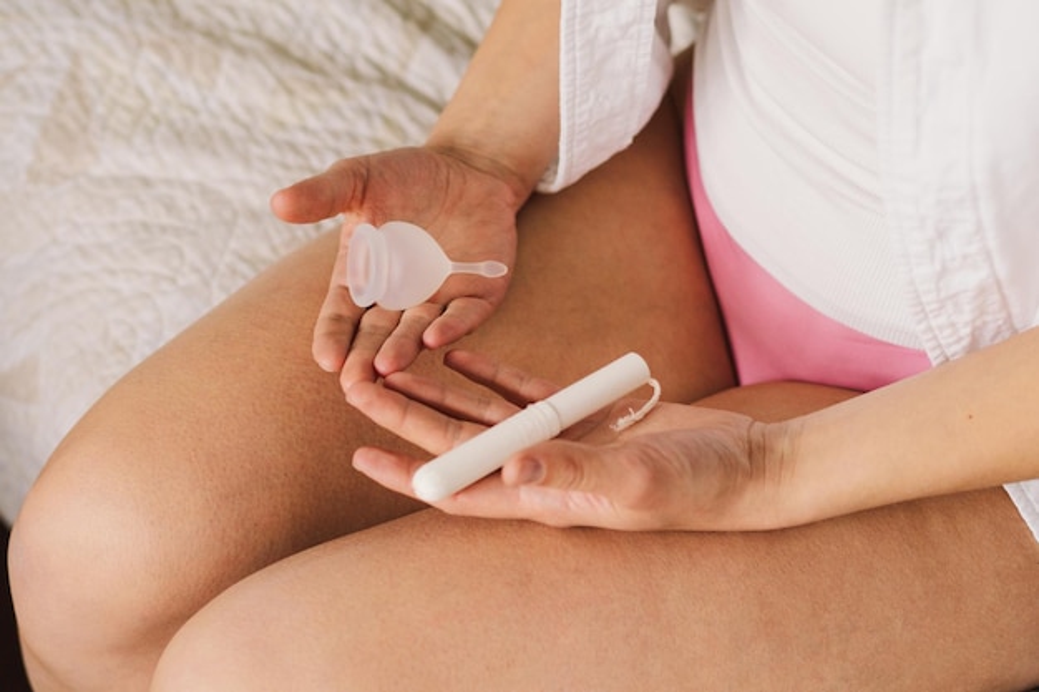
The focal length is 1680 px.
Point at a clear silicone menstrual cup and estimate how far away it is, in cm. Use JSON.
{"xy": [402, 266], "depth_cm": 73.9}
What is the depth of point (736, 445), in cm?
68.8
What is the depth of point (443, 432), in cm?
67.9
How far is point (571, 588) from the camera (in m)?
0.661
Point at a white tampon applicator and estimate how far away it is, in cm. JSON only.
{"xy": [528, 428], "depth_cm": 66.8}
